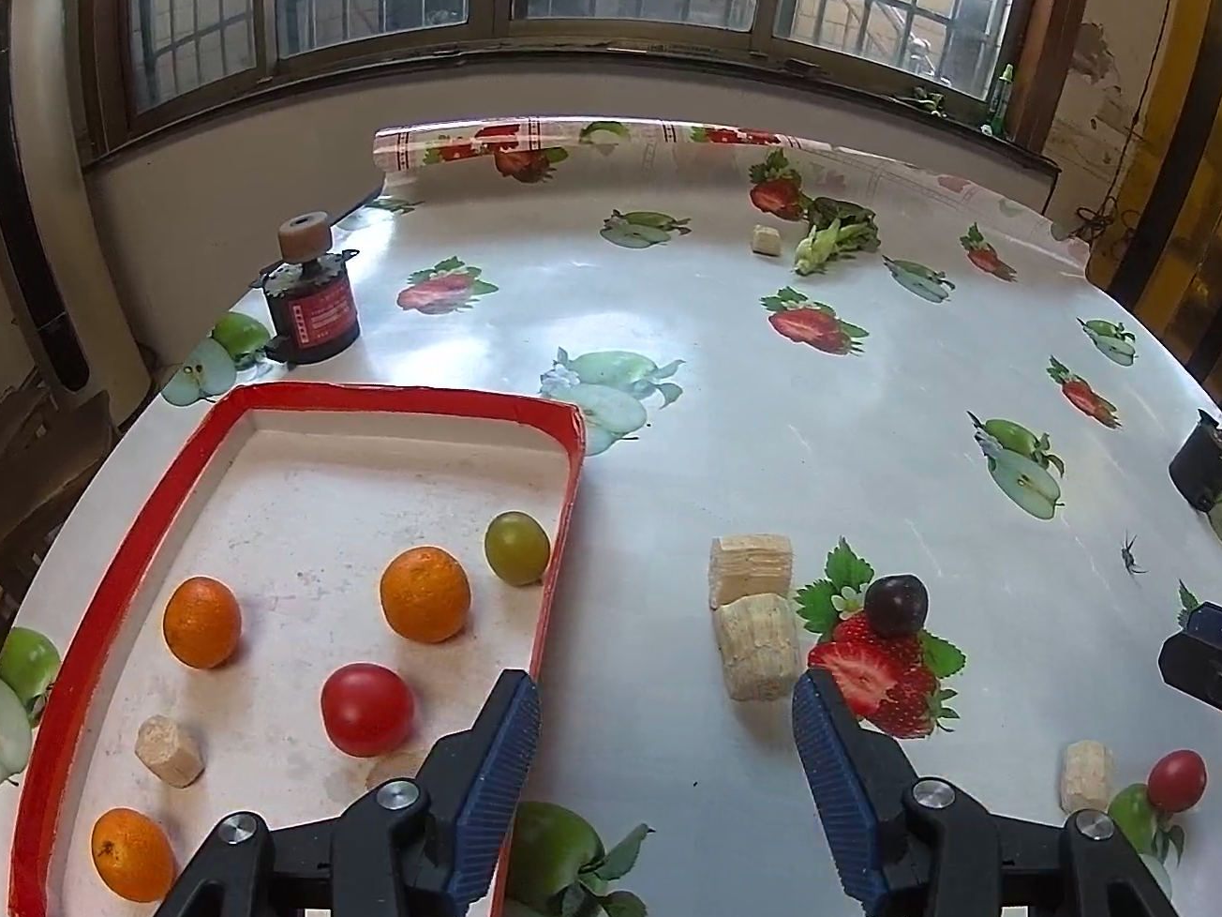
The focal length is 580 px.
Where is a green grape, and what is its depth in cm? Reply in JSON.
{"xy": [518, 546], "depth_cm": 21.1}
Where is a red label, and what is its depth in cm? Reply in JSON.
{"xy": [320, 317], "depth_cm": 29.1}
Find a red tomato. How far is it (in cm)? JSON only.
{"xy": [363, 702], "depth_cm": 16.0}
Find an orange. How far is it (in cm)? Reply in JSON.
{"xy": [424, 588], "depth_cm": 18.7}
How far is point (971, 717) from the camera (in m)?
0.207
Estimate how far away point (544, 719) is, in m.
0.192
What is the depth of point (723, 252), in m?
0.448
